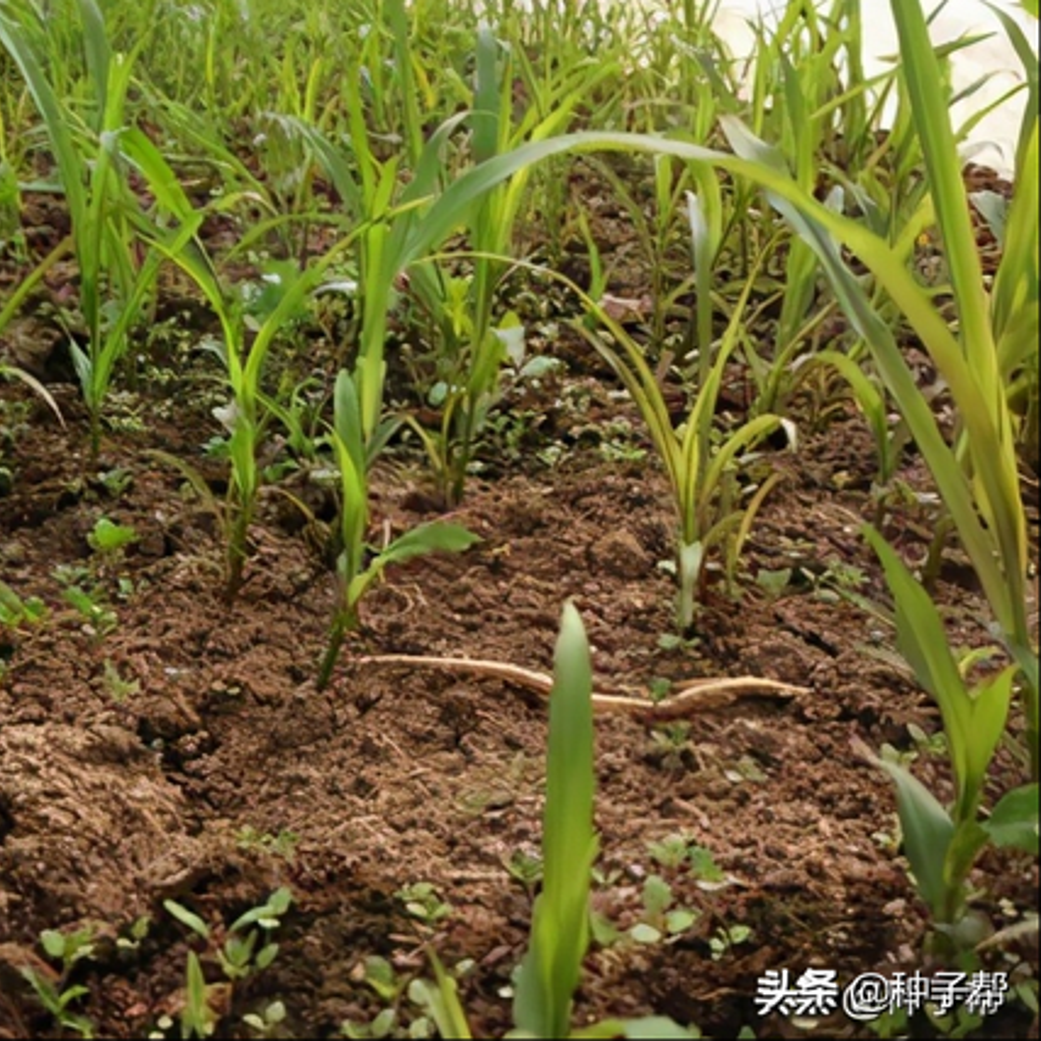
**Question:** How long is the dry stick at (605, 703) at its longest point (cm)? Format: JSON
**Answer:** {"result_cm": 12.6}

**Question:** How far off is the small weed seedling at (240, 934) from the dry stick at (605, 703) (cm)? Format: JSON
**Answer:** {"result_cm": 13.5}

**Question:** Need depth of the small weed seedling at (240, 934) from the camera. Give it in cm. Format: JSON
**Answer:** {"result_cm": 56.7}

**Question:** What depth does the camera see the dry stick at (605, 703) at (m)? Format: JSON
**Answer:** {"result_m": 0.637}

